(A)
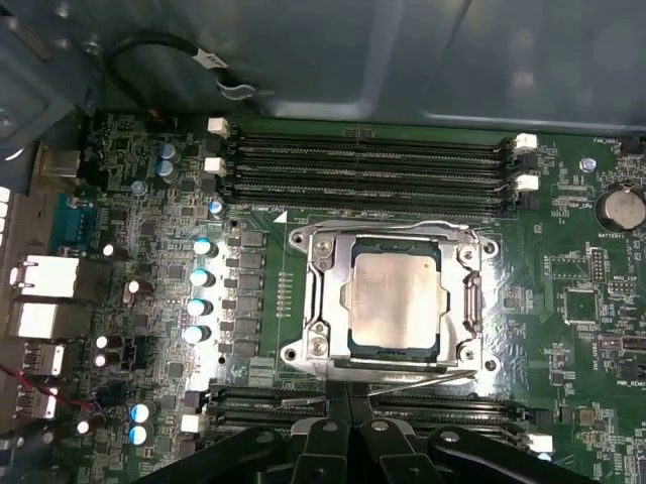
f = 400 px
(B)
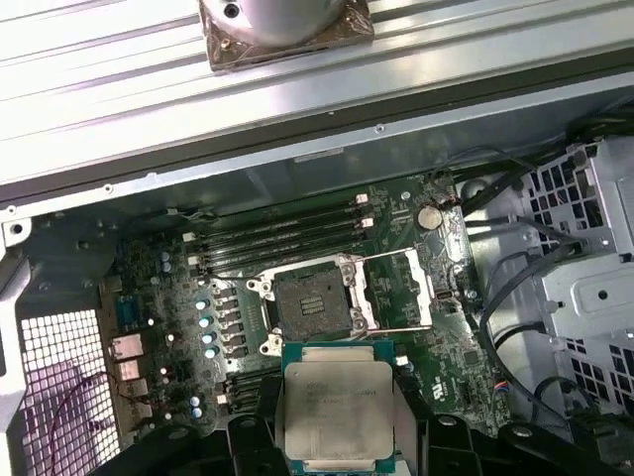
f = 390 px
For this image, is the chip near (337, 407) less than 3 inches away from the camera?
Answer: No.
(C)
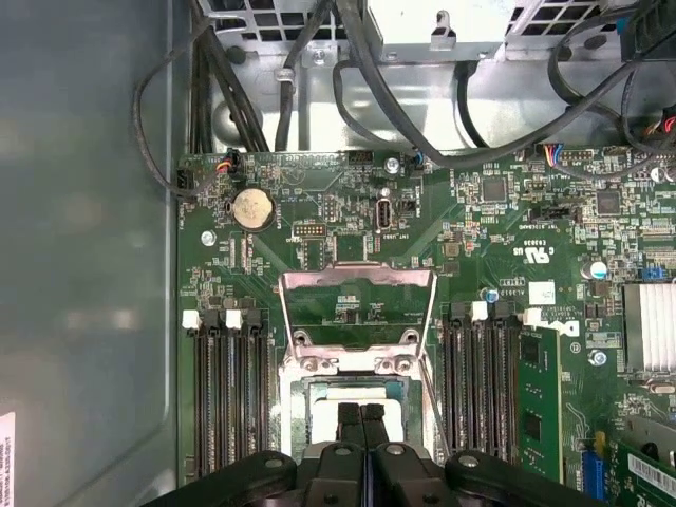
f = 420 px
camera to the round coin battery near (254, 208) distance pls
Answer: 8.2 inches.
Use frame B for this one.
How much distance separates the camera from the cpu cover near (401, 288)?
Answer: 13.2 inches.
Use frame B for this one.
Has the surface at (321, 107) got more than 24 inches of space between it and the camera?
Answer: No.
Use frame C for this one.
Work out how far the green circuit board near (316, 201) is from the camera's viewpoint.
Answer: 8.5 inches.
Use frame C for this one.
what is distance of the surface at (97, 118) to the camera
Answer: 5.9 inches.
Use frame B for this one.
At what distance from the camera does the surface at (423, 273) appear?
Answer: 13.1 inches.
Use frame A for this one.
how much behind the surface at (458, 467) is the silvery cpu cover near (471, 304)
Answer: 3.3 inches.
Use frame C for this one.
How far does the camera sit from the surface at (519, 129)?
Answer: 9.0 inches.
